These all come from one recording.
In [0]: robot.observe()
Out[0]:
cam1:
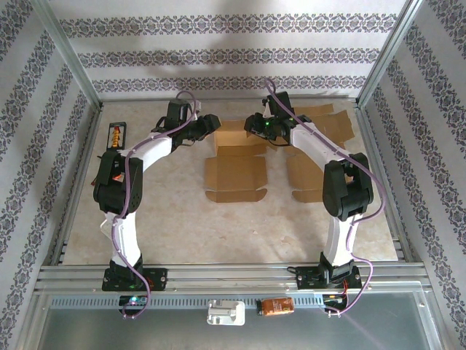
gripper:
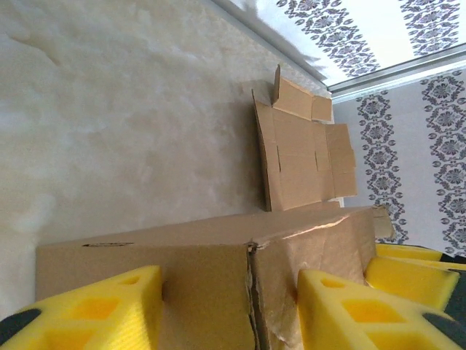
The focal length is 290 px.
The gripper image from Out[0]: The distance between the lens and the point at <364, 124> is 68.5 cm.
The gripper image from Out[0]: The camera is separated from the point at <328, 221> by 13.2 cm.
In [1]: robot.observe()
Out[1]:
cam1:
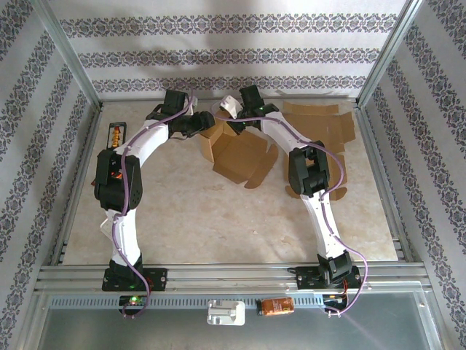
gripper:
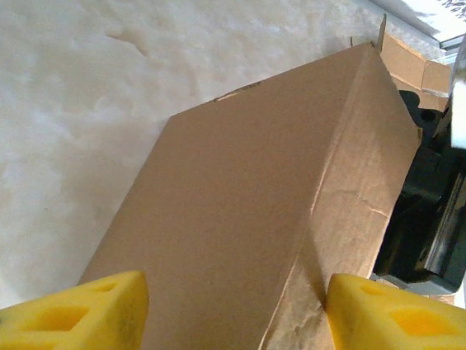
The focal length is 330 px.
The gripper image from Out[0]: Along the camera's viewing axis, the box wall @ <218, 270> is 8.3 cm out.
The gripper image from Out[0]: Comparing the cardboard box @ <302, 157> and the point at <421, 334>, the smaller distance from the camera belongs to the point at <421, 334>.
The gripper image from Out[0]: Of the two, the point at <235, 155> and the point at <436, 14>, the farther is the point at <436, 14>.
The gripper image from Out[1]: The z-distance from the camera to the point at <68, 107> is 19.0 cm.
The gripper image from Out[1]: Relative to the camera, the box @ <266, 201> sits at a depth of 10.2 cm.
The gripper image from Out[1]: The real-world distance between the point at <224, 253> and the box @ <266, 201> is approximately 2.1 cm.
